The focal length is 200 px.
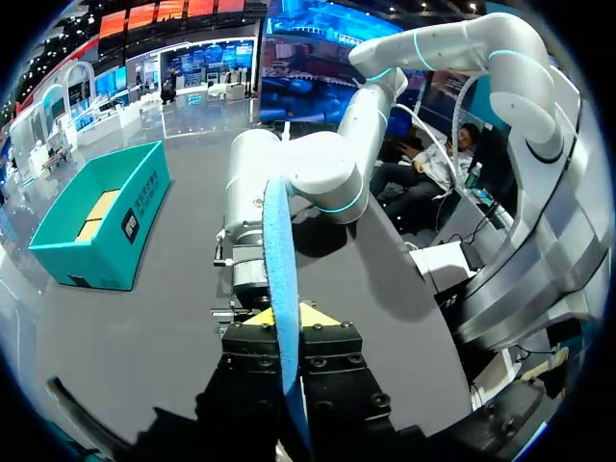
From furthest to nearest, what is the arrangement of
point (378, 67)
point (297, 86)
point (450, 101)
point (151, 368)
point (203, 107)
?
point (203, 107) > point (450, 101) > point (297, 86) > point (378, 67) > point (151, 368)

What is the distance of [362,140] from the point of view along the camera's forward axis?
13.06 inches

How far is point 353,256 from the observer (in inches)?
16.34

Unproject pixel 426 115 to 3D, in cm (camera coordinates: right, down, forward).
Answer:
(300.6, -275.8, 361.1)

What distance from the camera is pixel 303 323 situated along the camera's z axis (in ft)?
0.297

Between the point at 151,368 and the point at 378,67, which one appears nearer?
the point at 151,368

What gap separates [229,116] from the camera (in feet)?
11.628

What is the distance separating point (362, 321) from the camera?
31.6 cm

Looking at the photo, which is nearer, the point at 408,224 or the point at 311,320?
the point at 311,320

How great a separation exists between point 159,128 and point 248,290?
459.1 cm

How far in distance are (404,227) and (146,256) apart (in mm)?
1775

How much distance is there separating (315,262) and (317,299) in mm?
80

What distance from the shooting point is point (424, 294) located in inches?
14.27

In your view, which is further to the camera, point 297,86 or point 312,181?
point 297,86

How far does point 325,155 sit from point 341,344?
244 millimetres

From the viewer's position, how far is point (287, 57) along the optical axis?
1.476m

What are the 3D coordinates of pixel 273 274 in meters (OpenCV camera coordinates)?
(-0.012, 0.019, 0.086)

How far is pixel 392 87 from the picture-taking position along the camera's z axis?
37.0 cm

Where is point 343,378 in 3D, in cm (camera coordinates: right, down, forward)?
(1.6, 5.6, 6.1)

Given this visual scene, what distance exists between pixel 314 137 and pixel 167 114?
18.217 ft

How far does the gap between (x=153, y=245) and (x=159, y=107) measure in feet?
20.949

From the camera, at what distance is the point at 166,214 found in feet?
1.406

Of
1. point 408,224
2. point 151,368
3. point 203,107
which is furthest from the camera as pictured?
point 203,107
